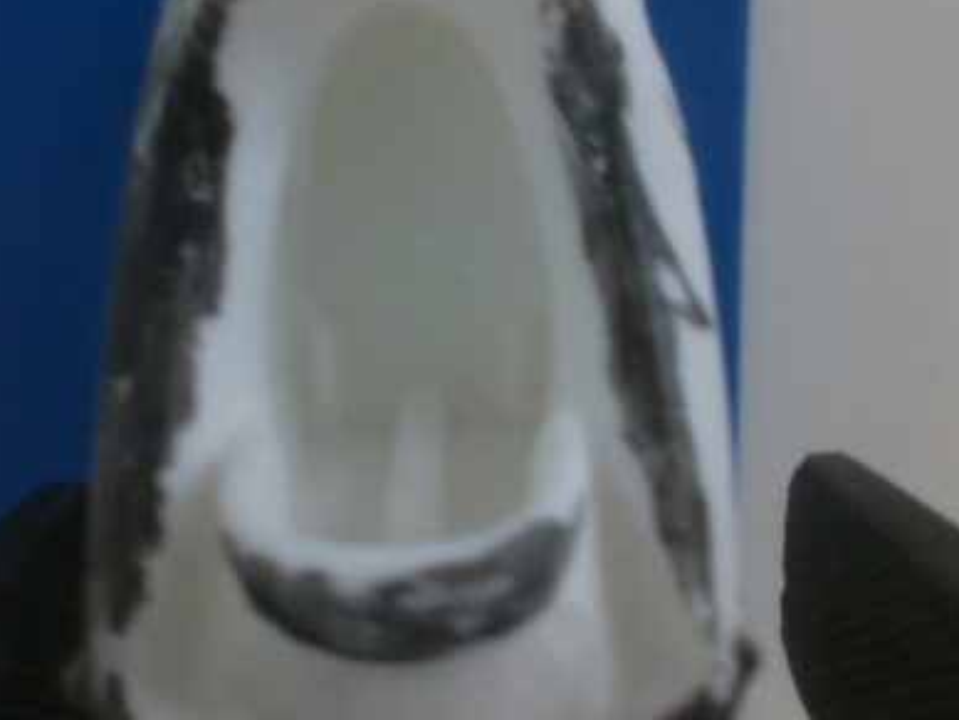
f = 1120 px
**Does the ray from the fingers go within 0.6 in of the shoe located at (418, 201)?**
no

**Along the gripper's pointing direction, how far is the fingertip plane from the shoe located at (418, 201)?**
28 mm

